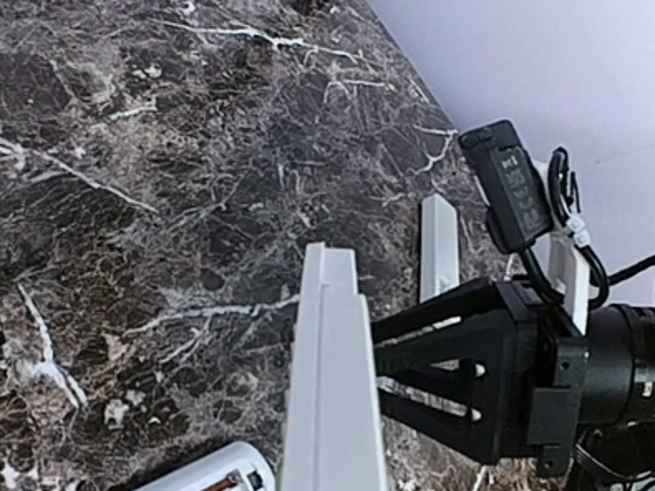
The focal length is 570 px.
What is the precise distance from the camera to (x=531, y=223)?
22.5cm

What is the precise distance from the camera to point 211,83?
0.445 meters

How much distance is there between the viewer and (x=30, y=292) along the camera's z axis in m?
0.267

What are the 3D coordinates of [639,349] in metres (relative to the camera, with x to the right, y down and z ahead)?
(0.139, 0.044, 0.224)

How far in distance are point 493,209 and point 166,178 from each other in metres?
0.225

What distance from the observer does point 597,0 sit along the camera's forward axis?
0.668 metres

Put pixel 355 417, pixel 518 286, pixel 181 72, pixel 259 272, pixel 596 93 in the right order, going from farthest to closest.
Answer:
pixel 596 93
pixel 181 72
pixel 259 272
pixel 518 286
pixel 355 417

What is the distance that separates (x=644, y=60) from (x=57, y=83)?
69.2cm

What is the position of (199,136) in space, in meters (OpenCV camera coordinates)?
(-0.093, -0.081, 0.408)

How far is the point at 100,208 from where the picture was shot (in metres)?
0.321

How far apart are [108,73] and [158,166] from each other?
0.268ft

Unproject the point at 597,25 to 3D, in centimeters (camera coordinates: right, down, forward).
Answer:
(36.3, -30.5, 67.8)

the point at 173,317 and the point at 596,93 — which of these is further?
the point at 596,93

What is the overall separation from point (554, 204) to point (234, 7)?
0.415 m

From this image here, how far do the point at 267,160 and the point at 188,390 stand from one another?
0.208 m

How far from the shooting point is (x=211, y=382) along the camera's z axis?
1.046 feet

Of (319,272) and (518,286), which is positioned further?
(518,286)

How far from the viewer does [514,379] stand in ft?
0.713

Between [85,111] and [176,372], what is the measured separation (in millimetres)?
179

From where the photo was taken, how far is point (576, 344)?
0.202 metres

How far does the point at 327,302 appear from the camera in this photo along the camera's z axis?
12.2cm

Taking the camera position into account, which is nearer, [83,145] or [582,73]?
[83,145]

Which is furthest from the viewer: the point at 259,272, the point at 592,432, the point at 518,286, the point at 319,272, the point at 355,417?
the point at 592,432
